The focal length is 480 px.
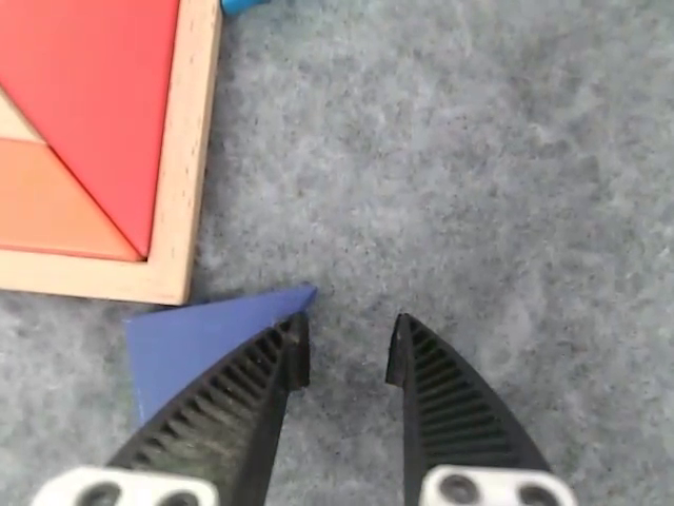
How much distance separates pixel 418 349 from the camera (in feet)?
0.361

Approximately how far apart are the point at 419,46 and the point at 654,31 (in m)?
0.071

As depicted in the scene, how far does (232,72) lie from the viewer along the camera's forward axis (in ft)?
0.426

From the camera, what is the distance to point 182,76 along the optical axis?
4.74 inches

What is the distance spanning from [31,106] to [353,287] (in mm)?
92

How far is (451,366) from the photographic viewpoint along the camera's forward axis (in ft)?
0.343

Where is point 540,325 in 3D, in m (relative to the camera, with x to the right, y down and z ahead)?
(0.059, 0.022, 0.136)

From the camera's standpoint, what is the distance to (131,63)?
0.390ft

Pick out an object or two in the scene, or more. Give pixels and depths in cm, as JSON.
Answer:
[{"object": "dark blue triangle", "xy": [201, 337], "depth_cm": 12.1}]

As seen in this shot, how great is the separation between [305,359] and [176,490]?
4.8 centimetres

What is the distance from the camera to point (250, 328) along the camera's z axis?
0.403ft

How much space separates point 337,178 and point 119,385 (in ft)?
0.261

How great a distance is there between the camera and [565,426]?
136mm

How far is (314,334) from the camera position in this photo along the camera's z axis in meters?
0.131

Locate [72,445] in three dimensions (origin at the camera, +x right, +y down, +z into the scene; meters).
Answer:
(-0.067, 0.051, 0.124)
